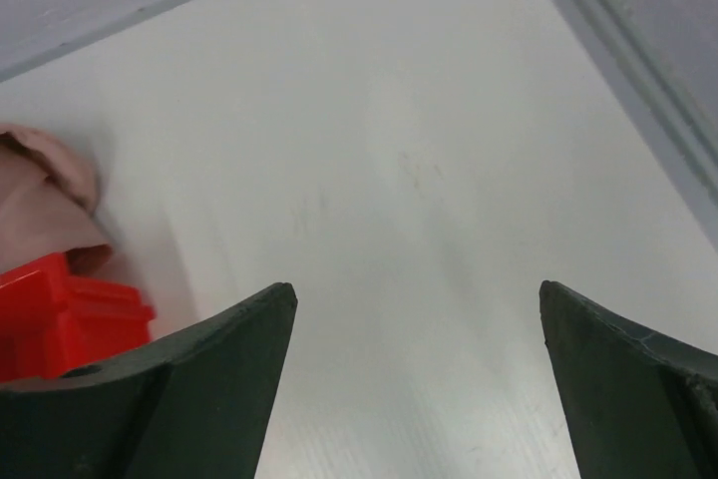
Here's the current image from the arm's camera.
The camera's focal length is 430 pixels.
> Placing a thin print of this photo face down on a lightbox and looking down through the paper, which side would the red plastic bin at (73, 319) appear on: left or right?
right
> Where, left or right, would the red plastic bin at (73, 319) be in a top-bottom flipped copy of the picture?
left
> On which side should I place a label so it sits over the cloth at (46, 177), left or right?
left
